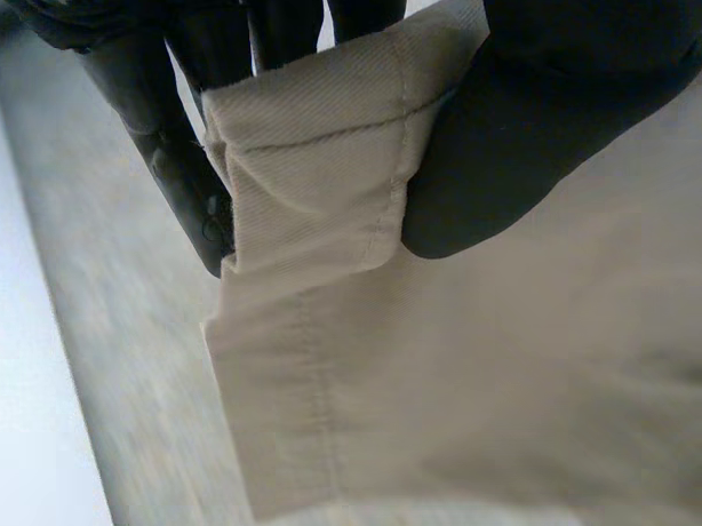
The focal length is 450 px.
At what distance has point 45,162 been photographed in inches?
26.56

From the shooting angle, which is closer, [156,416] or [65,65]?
[156,416]

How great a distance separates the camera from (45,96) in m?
0.704

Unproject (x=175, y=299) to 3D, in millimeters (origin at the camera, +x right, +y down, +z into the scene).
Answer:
(-239, 49, 608)

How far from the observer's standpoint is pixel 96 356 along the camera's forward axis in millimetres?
601

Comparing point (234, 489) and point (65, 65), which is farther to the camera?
point (65, 65)

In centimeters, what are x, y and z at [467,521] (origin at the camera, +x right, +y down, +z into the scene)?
(13.5, 30.2, 51.4)

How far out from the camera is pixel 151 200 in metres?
0.642

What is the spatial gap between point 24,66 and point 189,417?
0.621 meters

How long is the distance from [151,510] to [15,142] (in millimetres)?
581

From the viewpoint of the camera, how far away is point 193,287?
0.607m

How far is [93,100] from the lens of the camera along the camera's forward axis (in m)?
0.691

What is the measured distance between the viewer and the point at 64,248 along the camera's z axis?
25.15 inches

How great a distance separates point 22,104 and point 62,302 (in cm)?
33.5

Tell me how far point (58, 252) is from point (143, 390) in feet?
0.787

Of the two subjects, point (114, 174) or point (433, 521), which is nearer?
point (433, 521)

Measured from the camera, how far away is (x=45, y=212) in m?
0.655

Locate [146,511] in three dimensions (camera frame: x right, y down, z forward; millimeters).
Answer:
(-257, 314, 554)

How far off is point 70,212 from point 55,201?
3.1 centimetres

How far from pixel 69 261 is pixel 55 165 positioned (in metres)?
0.156

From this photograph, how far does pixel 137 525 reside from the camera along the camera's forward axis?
1.806 ft
